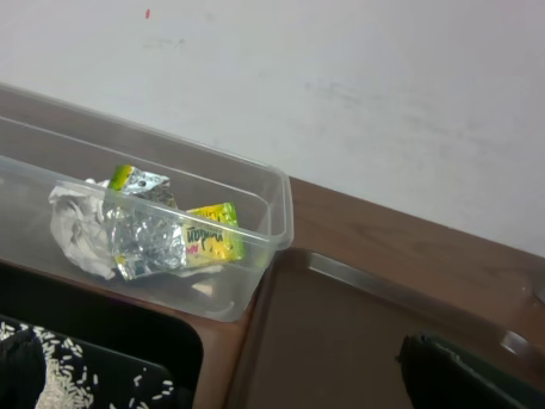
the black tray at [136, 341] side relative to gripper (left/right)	left
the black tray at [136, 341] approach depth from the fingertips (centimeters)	13.4
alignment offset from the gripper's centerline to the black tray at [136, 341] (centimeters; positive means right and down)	(-6.0, 12.7)
